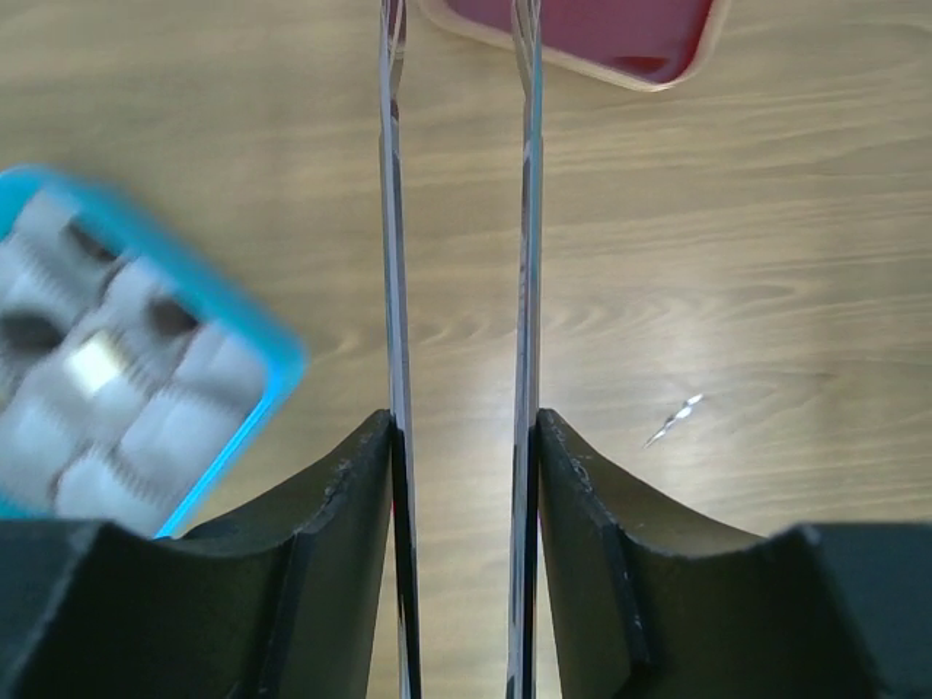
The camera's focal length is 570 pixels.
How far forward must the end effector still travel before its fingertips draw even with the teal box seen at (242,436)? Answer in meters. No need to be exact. 0.09 meters
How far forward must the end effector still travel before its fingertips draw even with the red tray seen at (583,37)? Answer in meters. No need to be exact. 0.27 meters
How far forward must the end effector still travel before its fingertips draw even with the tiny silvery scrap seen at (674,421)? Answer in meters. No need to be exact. 0.12 meters
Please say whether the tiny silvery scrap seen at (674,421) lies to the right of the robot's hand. Yes
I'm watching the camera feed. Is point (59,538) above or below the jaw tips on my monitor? Below
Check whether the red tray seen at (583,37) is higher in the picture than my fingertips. Yes
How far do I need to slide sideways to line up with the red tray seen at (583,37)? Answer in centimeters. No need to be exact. Right 7 centimeters
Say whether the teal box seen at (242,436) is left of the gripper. Yes
